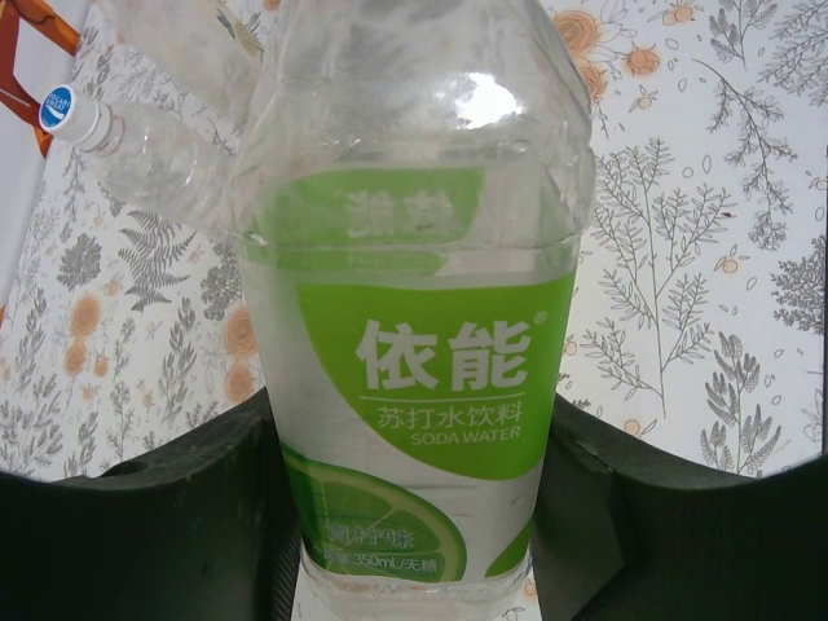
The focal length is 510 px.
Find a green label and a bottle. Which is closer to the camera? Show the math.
Green label: at (446, 371), depth ≈ 7.8 cm
Bottle: at (145, 155), depth ≈ 31.9 cm
Depths: 7.8 < 31.9
Closer: green label
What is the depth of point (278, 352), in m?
0.083
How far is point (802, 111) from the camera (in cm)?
28.7
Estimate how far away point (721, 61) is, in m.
0.309
